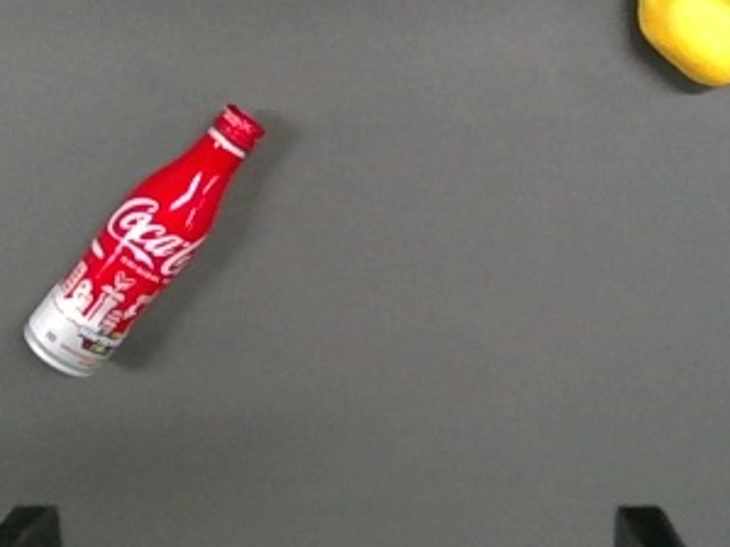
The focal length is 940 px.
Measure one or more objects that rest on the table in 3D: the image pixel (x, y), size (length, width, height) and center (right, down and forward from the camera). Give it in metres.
1. red coca-cola bottle: [164, 220]; [0.193, 0.050, 0.050]; [-0.130, -0.020, 0.574] m

